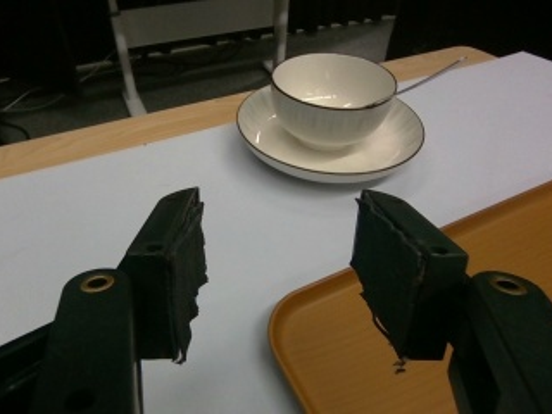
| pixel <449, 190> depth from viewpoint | 14.0 in. |
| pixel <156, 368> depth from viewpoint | 8.6 in. |
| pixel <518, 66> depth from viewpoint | 22.5 in. |
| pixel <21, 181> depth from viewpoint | 13.0 in. |
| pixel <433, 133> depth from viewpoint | 16.8 in. |
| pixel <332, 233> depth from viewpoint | 12.1 in. |
